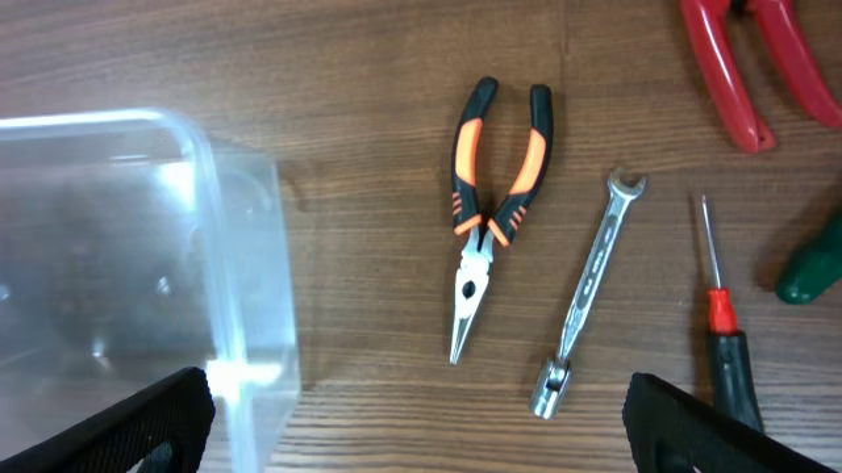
As seen in the frame, on which horizontal side of the red pliers at (776, 28) are the fingertips?
a. left b. right
a
Is the green handle at (811, 275) within 10 cm of the gripper's fingertips by straight-line distance?
a. Yes b. No
b
Quick one: down or up in the image to get the gripper lined up with the red pliers at (776, 28)?
a. up b. down
a
